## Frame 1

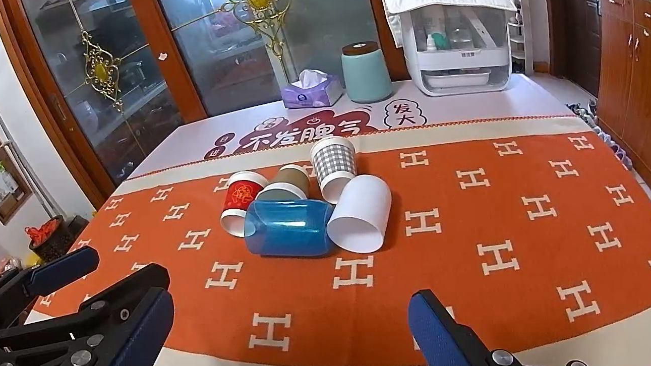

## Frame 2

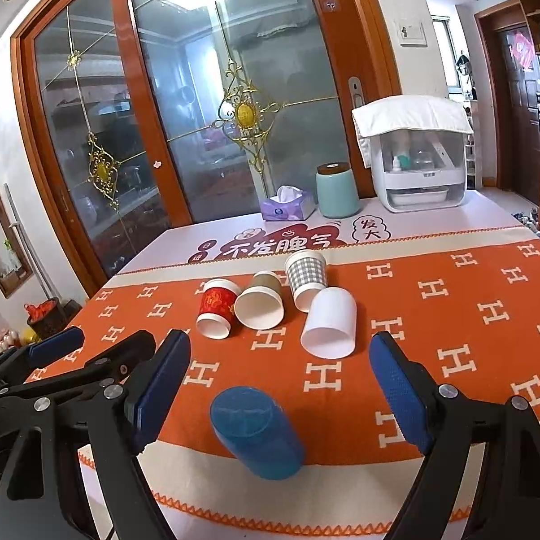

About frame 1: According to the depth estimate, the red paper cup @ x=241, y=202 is 0.44 m from the camera.
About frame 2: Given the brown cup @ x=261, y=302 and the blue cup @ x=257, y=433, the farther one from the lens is the brown cup.
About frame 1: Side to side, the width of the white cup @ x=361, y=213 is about 0.07 m.
